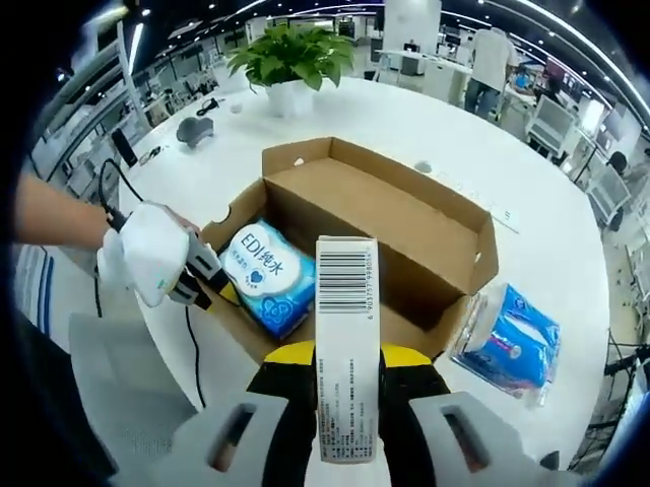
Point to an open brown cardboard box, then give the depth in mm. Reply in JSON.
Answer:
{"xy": [407, 218], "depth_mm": 256}

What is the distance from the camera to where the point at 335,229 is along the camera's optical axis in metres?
0.241

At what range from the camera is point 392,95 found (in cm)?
67.7

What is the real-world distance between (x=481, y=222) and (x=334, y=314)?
0.281m

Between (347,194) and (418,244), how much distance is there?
0.361 ft

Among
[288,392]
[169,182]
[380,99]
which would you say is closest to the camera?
[288,392]

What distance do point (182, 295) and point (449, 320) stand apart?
0.283 meters

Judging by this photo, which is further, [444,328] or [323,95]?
[323,95]

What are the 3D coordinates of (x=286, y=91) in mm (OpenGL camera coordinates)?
(-156, 445, -478)

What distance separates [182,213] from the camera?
0.365 metres

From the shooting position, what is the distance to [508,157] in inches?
18.44

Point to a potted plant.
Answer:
(291,62)

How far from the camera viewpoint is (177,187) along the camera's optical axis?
419 mm

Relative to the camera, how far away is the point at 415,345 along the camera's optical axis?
231 mm

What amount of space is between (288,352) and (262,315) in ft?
0.440

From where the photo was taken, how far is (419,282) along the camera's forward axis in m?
0.207

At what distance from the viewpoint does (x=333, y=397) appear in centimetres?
8.0

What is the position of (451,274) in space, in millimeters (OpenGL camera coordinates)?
(108, -26, -191)

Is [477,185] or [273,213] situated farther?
[477,185]

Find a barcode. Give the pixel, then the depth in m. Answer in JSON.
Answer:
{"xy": [343, 279], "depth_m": 0.100}

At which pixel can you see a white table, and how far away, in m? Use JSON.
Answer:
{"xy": [457, 131], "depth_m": 0.524}
